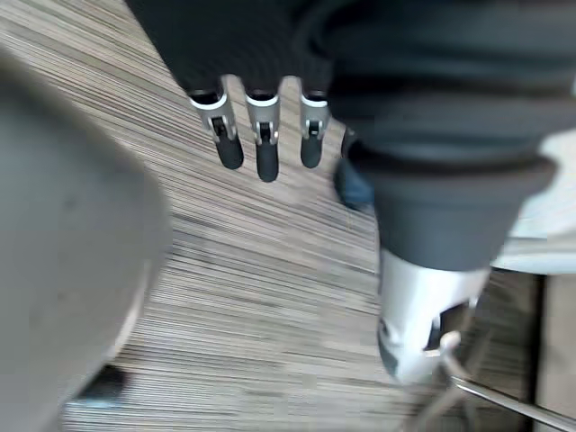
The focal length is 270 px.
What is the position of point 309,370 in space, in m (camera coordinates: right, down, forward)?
(0.030, 0.344, 0.635)

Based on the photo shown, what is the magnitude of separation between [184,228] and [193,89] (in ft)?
1.722

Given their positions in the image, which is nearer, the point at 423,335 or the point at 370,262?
the point at 423,335

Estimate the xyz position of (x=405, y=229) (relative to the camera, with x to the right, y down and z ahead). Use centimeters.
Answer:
(2.6, 0.2, 6.5)

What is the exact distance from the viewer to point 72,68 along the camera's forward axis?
50.5cm

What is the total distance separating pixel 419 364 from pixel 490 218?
120 millimetres

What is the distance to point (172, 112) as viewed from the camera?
573 millimetres

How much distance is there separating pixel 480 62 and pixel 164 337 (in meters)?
0.608

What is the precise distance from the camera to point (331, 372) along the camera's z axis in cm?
65.8

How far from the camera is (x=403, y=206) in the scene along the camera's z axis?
61mm

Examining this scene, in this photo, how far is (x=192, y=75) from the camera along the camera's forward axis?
0.065 meters

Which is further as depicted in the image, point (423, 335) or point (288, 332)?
point (288, 332)

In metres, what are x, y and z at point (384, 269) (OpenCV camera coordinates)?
(0.037, 0.020, 0.115)

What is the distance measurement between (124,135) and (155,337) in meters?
0.393

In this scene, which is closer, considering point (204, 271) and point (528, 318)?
point (204, 271)

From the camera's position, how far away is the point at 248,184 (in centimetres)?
62.8

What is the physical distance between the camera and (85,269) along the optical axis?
0.506 ft

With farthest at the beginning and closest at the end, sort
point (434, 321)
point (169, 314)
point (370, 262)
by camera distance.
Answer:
point (370, 262)
point (169, 314)
point (434, 321)

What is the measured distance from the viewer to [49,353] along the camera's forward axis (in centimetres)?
13.9

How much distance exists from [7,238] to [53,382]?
9.0 cm

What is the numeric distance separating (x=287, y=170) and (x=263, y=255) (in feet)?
0.713

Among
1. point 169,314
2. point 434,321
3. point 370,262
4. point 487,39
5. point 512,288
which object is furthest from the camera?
point 512,288

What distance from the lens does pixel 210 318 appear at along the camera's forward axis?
0.558m
